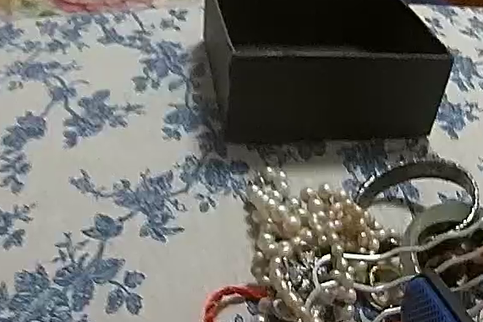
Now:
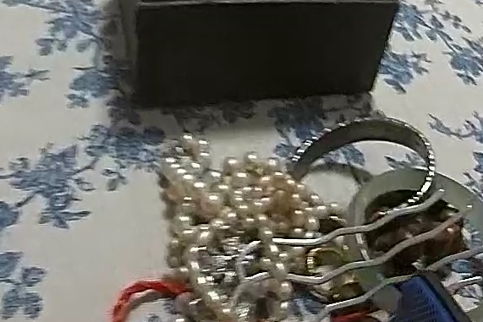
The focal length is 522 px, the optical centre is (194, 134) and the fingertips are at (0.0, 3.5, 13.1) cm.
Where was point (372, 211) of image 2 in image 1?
[424, 236]
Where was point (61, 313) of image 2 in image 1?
[158, 310]
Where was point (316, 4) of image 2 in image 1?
[381, 59]
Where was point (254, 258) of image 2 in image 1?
[325, 269]
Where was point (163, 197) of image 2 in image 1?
[248, 219]
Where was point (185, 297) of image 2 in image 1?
[267, 300]
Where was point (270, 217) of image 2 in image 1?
[340, 237]
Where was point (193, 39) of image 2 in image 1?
[276, 85]
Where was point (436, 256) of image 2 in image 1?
[474, 275]
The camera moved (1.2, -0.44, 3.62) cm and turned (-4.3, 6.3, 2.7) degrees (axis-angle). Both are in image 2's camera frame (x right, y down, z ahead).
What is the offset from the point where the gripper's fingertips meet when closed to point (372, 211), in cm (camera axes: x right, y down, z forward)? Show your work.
Same point in image 1: (424, 236)
Lens distortion: too large to triangulate
Depth ≈ 18.2 cm
Right of the camera ≈ 6.5 cm
Down from the camera ≈ 2.8 cm
From the fingertips = (right, down, depth) − fingertips = (6.5, 2.8, 18.2) − (0.0, 3.5, 13.1) = (6.5, -0.7, 5.1) cm
Between the fingers? no
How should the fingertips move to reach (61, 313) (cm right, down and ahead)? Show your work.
Same point in image 1: (158, 310)
Lens distortion: too large to triangulate
Depth ≈ 16.6 cm
Right of the camera ≈ -4.5 cm
Down from the camera ≈ 6.1 cm
From the fingertips = (right, down, depth) − fingertips = (-4.5, 6.1, 16.6) − (0.0, 3.5, 13.1) = (-4.5, 2.6, 3.5) cm
Between the fingers? no
